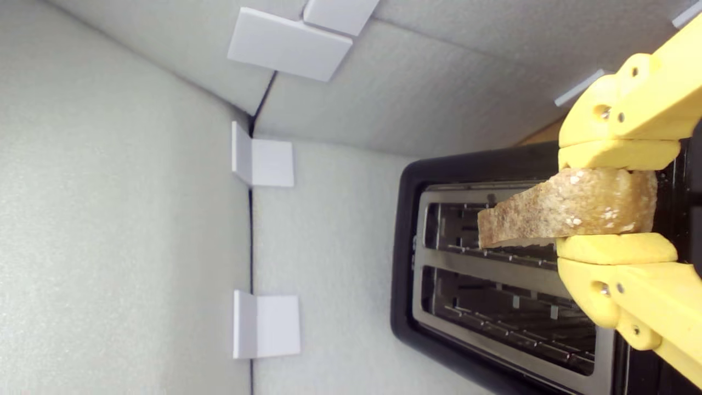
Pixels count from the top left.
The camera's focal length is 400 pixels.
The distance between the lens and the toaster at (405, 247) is 53.3 cm.
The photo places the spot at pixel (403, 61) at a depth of 51.2 cm.
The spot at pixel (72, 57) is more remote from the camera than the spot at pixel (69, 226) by 5.4 cm.
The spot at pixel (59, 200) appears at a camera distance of 33.9 cm.
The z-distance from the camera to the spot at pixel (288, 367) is 53.7 cm.
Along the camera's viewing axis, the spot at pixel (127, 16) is 42.6 cm out.
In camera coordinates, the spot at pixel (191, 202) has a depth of 47.2 cm.
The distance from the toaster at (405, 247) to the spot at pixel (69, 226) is 36.8 cm.
